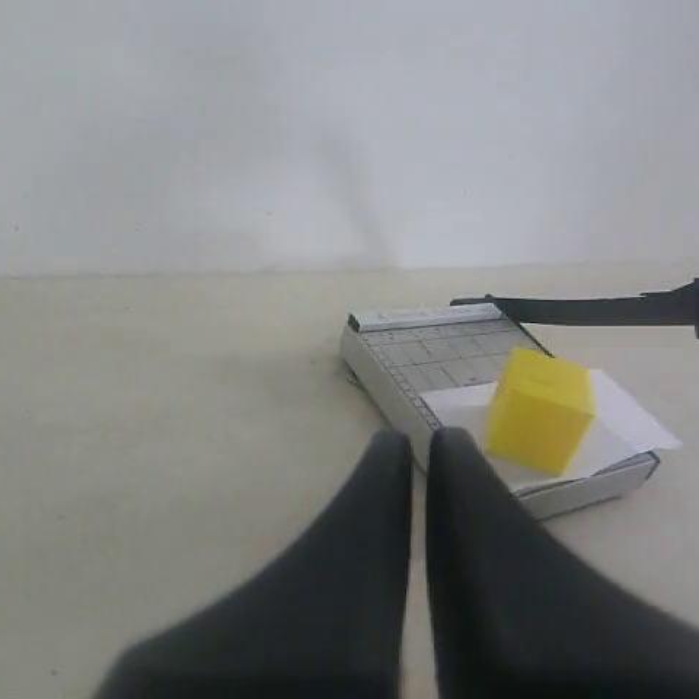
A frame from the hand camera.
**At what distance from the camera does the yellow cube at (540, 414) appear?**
About 49.3 cm

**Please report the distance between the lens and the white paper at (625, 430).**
About 58.8 cm

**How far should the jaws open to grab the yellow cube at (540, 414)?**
About 6.8 cm

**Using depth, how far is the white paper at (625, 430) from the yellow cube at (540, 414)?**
About 13.2 cm

